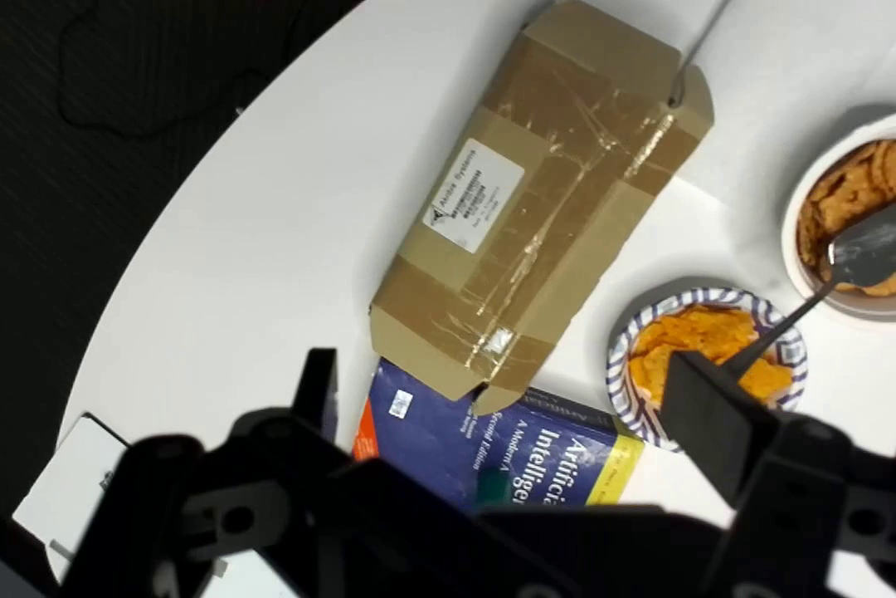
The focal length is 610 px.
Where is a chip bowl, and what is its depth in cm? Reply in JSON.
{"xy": [634, 409], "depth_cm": 52.8}
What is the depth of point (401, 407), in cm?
55.3
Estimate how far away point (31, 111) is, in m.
1.45
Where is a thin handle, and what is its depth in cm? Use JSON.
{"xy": [752, 351], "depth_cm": 44.6}
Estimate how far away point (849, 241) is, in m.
0.44
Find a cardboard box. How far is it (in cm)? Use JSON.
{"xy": [575, 144], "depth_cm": 43.9}
